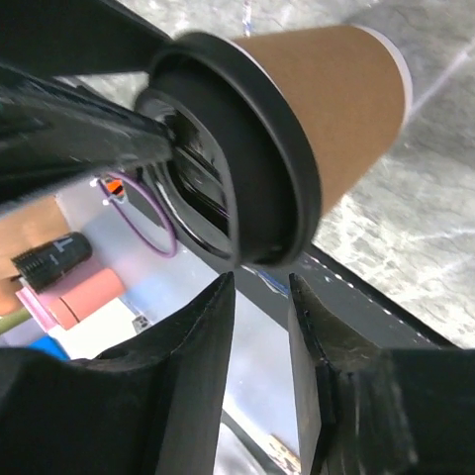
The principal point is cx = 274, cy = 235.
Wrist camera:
Could you estimate how far the brown paper cup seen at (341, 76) is from the gripper's fingertips in each direction? Please give signed x, y, z in inches, where the axes are x right, y up, z backward.
(1.2, 2.9, 0.5)
Work out the vector from the gripper's fingertips to the black lid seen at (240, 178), giving x, y, z in inches along the camera axes x right, y up, z backward.
(-0.2, 1.4, 1.5)
